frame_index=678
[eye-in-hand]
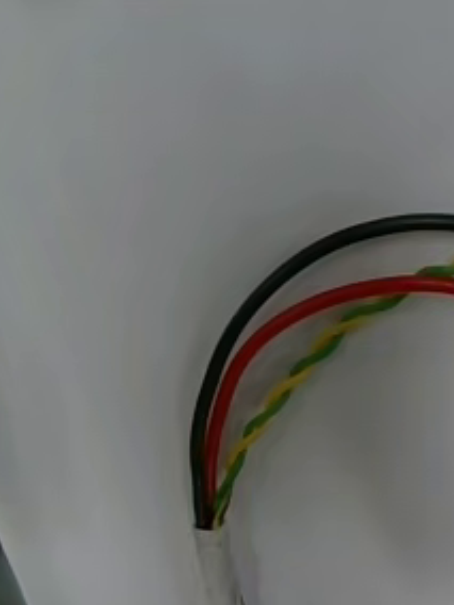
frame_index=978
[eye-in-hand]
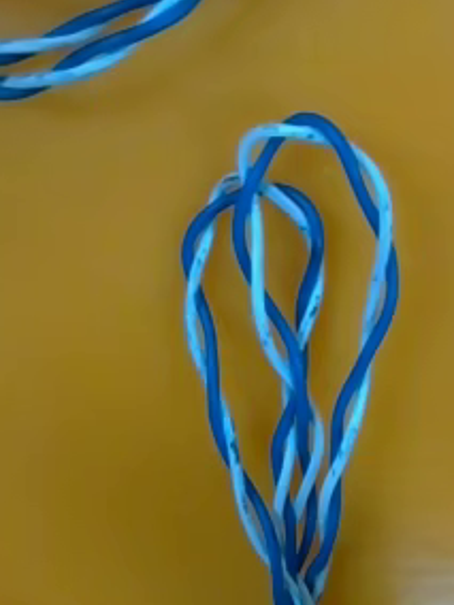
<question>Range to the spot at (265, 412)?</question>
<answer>approximately 8.7cm</answer>
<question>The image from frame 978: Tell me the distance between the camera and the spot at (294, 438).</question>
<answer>approximately 8.7cm</answer>
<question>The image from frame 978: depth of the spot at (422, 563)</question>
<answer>approximately 9.1cm</answer>
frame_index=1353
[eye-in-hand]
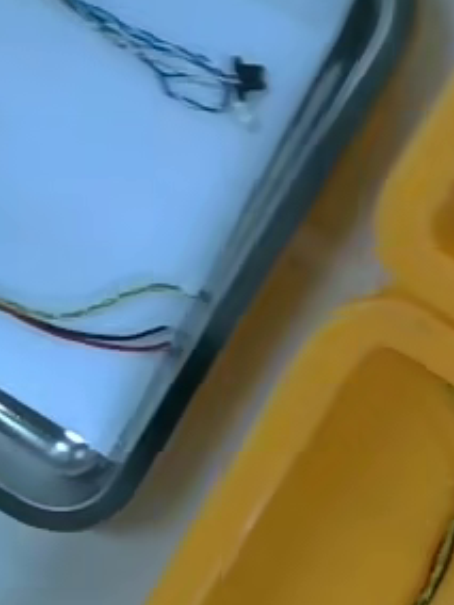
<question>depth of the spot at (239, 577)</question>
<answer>approximately 34.7cm</answer>
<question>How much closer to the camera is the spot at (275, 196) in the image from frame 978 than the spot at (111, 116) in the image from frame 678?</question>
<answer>2.3cm</answer>
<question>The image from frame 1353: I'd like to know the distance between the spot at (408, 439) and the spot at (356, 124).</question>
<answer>approximately 12.3cm</answer>
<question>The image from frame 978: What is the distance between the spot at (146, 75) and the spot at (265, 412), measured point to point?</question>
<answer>approximately 3.5cm</answer>
